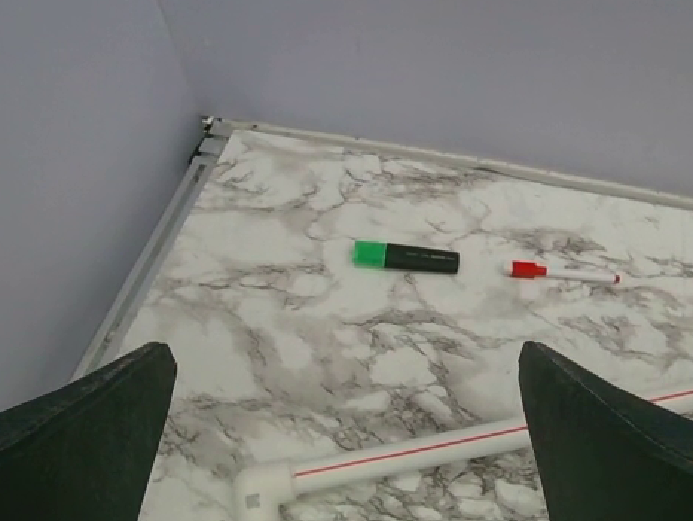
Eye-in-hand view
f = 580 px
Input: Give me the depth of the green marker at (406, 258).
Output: 57.7cm
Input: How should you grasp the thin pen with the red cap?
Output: Gently, across its narrow body
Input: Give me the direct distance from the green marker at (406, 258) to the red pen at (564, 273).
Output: 15.6cm
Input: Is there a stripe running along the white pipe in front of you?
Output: Yes, there is
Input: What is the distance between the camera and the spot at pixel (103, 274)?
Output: 60.5cm
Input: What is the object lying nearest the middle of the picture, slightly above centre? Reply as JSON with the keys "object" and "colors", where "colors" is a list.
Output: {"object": "marker", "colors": ["green", "black"]}
